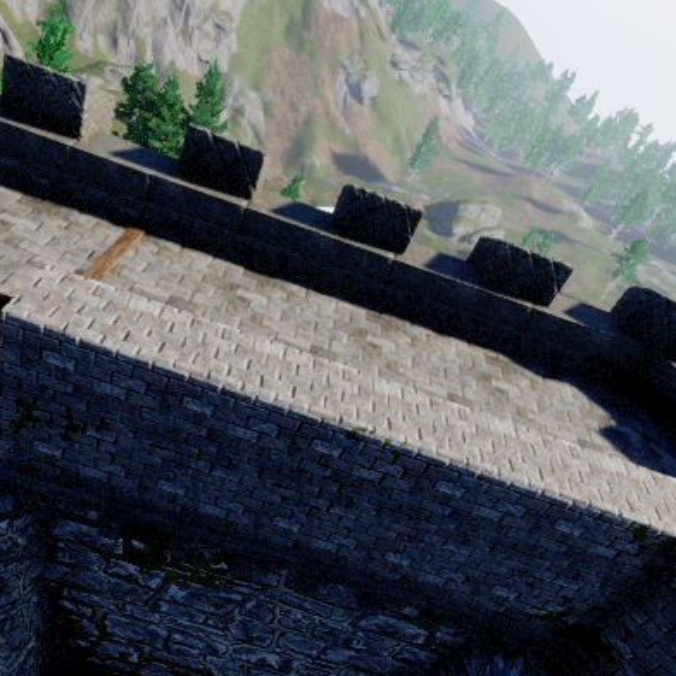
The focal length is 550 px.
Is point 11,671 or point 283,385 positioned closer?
point 283,385

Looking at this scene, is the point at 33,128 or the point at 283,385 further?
the point at 33,128

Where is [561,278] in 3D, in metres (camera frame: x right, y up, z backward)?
(3.93, 1.10, -9.77)

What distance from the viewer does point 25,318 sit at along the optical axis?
223 inches

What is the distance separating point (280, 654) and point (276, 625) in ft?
3.10

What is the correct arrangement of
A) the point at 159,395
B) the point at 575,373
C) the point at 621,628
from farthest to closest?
the point at 575,373 > the point at 621,628 > the point at 159,395

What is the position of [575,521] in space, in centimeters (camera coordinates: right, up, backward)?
(275, -208, -678)

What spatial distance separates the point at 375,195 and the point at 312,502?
4.92m

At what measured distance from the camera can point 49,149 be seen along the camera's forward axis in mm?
8574

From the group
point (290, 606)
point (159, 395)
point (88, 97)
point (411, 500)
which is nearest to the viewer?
point (159, 395)

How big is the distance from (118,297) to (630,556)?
683 centimetres

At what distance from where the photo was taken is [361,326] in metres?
9.51

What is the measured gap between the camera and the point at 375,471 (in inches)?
259

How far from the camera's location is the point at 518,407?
939 cm

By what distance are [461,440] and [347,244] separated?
410cm

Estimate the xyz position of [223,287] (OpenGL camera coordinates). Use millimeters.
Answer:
(-1885, 874, -8978)

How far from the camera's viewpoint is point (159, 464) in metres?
6.82

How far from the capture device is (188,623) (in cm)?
998

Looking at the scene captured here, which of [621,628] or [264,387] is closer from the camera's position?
[264,387]

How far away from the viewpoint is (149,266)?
8.65 m

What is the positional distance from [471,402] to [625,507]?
2712mm

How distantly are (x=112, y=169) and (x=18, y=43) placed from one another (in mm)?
71723

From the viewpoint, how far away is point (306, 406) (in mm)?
6154
